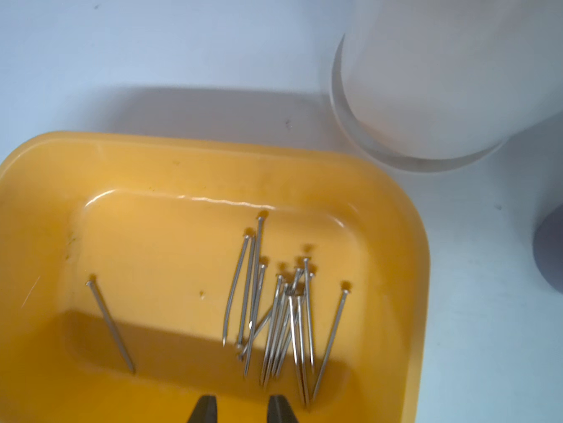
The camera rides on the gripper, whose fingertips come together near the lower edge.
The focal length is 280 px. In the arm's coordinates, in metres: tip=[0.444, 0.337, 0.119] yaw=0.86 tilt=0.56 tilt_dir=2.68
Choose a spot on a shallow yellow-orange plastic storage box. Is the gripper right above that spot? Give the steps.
Shallow yellow-orange plastic storage box: pixel (134, 210)
Going straight down, the gripper lands at: (264, 339)
Gap right in the image: about -0.100 m
Gap up in the image: about 0.087 m
Image right, in the arm's axes = (cos(yaw), sin(yaw)) = (cos(0.86), sin(0.86)) = (0.652, 0.758)
Image up, in the arm's axes = (-sin(yaw), cos(yaw)) = (-0.758, 0.652)
Move = gap right * image right + gap up * image up = -0.100 * (0.652, 0.758) + 0.087 * (-0.758, 0.652) = (-0.131, -0.019) m
Goal = tip + move = (0.444, 0.337) + (-0.131, -0.019) = (0.313, 0.318) m
Distance to move = sqrt((-0.131)^2 + (-0.019)^2) = 0.132 m
Lined up (within 0.02 m)? 0.132 >= 0.02, so no
